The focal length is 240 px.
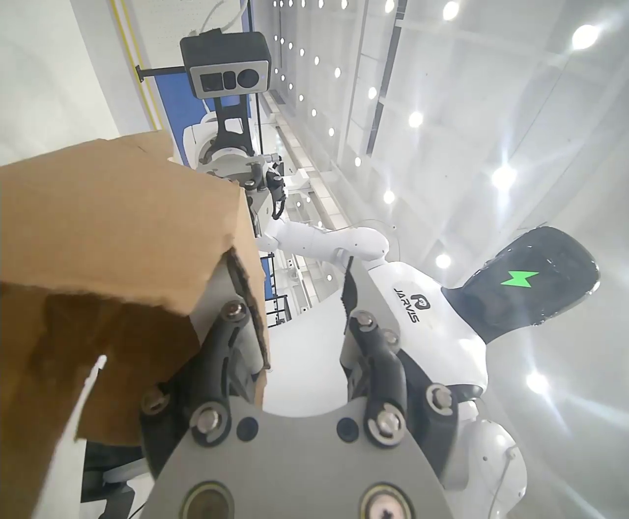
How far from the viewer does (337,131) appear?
589.7 cm

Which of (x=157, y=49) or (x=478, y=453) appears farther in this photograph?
(x=157, y=49)

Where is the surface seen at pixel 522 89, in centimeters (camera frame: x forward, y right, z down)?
(274.4, 287.5, -226.7)

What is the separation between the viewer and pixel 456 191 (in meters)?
3.939

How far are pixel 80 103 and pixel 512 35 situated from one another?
465.4 cm

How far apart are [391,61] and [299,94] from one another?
321.2 cm

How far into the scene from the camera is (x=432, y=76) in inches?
145.79

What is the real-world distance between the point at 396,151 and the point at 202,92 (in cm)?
544.9

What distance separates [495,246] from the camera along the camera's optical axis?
363.2 cm

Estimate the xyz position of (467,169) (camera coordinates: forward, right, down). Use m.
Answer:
(3.695, 2.700, -1.532)

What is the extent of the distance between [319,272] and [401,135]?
3.300 meters

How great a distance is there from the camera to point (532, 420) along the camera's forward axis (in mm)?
3023

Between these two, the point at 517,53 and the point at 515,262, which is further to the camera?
the point at 517,53

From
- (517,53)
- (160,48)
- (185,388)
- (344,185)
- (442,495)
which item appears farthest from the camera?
(344,185)

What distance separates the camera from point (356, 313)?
3.64 inches

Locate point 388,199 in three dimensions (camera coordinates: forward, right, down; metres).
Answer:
(5.171, 1.952, -1.424)

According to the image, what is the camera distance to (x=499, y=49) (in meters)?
2.802

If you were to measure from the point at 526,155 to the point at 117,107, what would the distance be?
15.225 feet

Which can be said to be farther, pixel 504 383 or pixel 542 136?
pixel 504 383

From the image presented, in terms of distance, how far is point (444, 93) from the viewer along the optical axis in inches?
142.67

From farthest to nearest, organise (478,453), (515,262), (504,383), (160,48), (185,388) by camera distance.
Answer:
(504,383) → (160,48) → (515,262) → (478,453) → (185,388)

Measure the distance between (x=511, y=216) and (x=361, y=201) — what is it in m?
3.105

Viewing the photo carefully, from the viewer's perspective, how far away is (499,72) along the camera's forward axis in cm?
290.3
